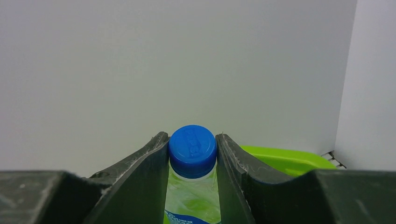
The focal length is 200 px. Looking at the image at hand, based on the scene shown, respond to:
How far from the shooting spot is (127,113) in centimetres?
40.5

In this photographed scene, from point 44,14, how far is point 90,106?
6.24 inches

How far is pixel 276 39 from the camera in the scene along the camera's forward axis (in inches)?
16.27

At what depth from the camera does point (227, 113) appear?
0.472m

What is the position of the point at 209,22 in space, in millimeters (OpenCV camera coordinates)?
(24, -160, 363)

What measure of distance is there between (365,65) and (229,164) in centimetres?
53.3

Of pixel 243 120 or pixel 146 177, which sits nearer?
pixel 146 177

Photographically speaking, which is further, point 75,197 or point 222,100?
point 222,100

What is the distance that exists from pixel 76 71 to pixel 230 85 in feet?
0.955

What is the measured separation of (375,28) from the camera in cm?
40.4

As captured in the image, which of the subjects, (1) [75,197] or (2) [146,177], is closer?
(1) [75,197]

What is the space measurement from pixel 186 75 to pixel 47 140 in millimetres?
297

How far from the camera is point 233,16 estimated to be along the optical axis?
0.370 meters

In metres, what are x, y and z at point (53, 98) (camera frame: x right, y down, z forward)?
(-0.249, -0.024, 0.351)

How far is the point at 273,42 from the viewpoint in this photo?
0.415 metres

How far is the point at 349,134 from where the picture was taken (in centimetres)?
58.4

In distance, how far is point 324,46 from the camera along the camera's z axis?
45.3 cm
